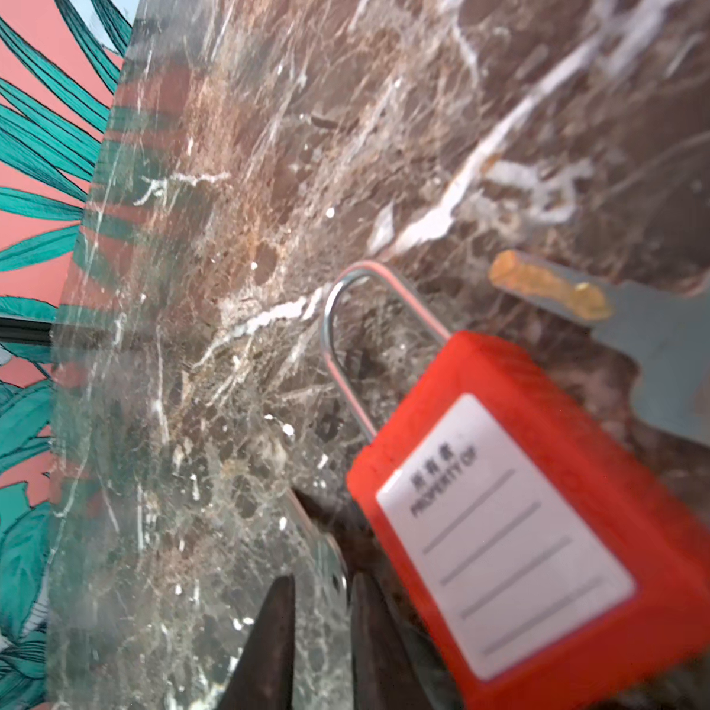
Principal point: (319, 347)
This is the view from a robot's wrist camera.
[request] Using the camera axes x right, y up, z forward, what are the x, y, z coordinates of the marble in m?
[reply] (0.052, 0.035, 0.064)
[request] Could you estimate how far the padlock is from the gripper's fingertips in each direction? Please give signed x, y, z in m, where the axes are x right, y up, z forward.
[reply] (0.032, 0.026, -0.044)
